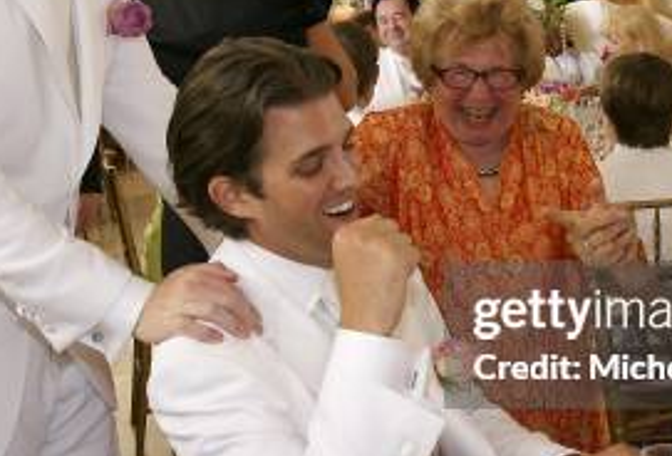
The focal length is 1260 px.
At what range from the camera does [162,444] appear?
175 inches

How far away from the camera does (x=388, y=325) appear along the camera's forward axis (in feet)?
4.68

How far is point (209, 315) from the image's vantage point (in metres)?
1.56

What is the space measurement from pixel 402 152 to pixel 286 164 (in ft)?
3.32

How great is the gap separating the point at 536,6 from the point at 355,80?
1.09 m

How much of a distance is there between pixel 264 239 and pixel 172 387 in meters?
0.30

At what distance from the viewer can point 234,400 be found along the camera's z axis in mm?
1523

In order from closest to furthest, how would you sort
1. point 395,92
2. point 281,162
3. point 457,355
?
1. point 281,162
2. point 457,355
3. point 395,92

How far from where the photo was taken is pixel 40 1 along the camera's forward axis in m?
1.91

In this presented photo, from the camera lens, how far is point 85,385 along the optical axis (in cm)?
219

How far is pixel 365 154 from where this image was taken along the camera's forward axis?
274 centimetres

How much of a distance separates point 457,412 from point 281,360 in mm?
361

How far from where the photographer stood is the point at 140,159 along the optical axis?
2366 millimetres

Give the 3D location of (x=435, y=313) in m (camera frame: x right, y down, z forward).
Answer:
(0.17, 0.14, 2.14)

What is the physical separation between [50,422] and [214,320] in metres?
0.72

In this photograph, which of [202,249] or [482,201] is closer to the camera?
[482,201]

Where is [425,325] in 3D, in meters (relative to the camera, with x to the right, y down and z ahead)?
(0.14, 0.16, 2.05)

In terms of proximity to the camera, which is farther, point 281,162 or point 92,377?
point 92,377

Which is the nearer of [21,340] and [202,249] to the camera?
[21,340]

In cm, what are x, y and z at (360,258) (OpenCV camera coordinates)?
(3, 4, 146)

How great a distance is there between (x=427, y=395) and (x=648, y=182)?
1870mm

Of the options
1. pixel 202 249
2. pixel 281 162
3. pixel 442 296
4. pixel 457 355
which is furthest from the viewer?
pixel 202 249

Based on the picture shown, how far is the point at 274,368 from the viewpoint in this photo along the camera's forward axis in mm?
1634
